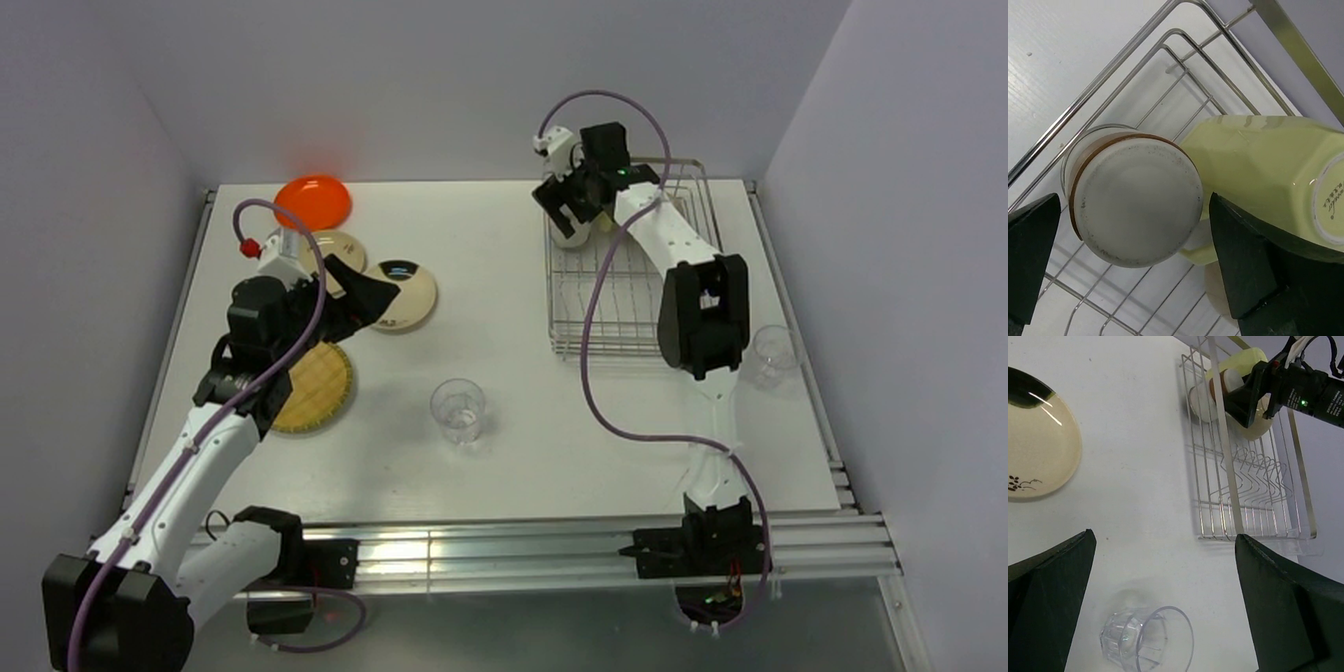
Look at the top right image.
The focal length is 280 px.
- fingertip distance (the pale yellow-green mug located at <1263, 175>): 6.7 centimetres.
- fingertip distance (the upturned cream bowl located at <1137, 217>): 2.2 centimetres.
